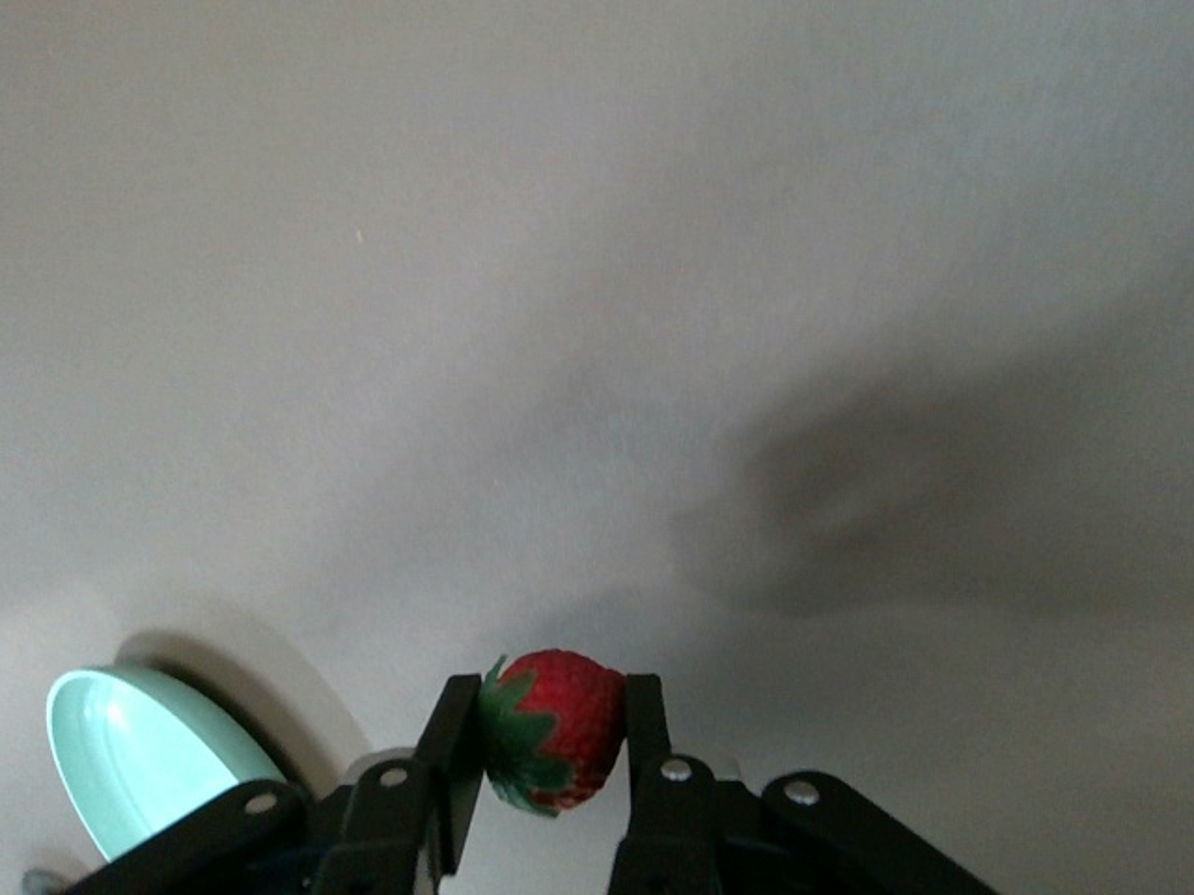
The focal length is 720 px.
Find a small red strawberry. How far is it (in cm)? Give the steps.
Pixel: (553, 709)
Edge pixels: (551, 649), (551, 815)
Apparent size = 815 - 649 = 166 px
Real size: about 3.2 cm
Depth = focal length * real size / apparent size = 720 * 3.2 / 166 = 13.9 cm
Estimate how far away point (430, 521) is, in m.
0.239
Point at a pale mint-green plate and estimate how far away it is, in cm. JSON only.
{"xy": [146, 750], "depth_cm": 36.5}
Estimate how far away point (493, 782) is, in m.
0.148
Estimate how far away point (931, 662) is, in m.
0.178
